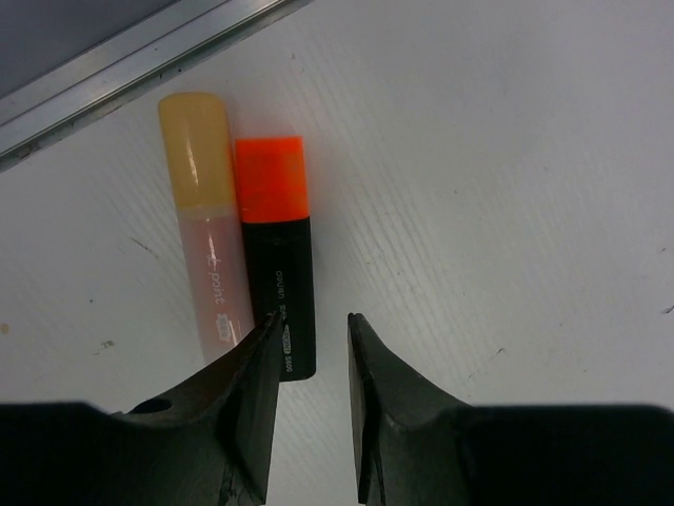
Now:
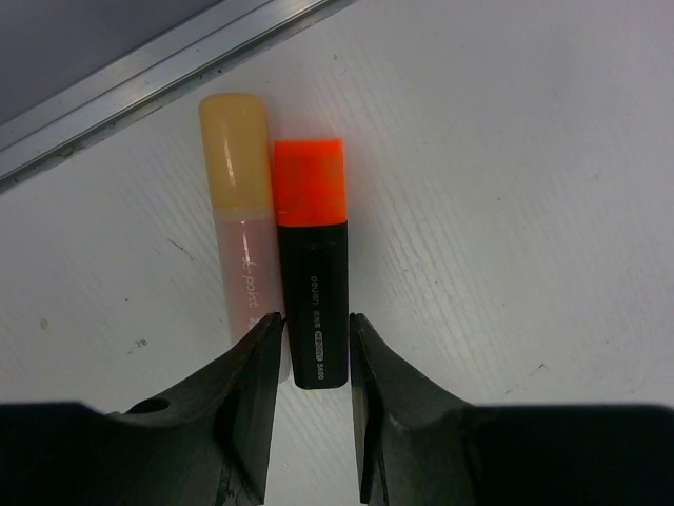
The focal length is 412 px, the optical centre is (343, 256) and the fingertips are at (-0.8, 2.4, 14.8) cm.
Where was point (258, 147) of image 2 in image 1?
[220, 145]
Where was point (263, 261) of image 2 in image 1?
[229, 258]
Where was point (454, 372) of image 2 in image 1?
[419, 360]
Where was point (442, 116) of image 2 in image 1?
[399, 113]
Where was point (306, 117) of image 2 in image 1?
[267, 115]
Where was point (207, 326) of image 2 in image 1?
[175, 324]
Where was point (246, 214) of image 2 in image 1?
[210, 212]
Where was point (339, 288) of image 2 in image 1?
[304, 282]
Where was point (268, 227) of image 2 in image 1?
[232, 224]
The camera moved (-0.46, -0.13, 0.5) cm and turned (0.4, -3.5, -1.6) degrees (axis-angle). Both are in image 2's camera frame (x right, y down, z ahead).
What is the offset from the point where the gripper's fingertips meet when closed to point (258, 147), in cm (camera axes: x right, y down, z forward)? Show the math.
Match in image 1: (220, 145)
Lens distortion: small
With the camera's turn undone = (220, 145) rotated by (-0.4, 3.5, 1.6) degrees = (250, 147)
Disparity in x = 250 - 258 = -8 px, too small to triangulate
Estimated depth: about 15.0 cm
Right of the camera = (x - centre x) * depth / focal length = (258 - 343) * 15.0 / 412 = -3.1 cm
Down from the camera = (y - centre y) * depth / focal length = (147 - 256) * 15.0 / 412 = -4.0 cm
From the fingertips = (right, down, depth) - fingertips = (-3.1, -4.0, 15.0) - (-0.8, 2.4, 14.8) = (-2.3, -6.4, 0.2) cm
Is that point where the fingertips would close? no
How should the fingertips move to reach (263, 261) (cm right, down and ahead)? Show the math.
Match in image 1: (229, 258)
Lens distortion: small
With the camera's turn undone = (229, 258) rotated by (-0.4, 3.5, 1.6) degrees = (256, 258)
Disparity in x = 256 - 263 = -7 px, too small to triangulate
Estimated depth: about 16.0 cm
Right of the camera = (x - centre x) * depth / focal length = (263 - 343) * 16.0 / 412 = -3.1 cm
Down from the camera = (y - centre y) * depth / focal length = (261 - 256) * 16.0 / 412 = 0.2 cm
From the fingertips = (right, down, depth) - fingertips = (-3.1, 0.2, 16.0) - (-0.8, 2.4, 14.8) = (-2.3, -2.2, 1.2) cm
Is that point where the fingertips would close? no
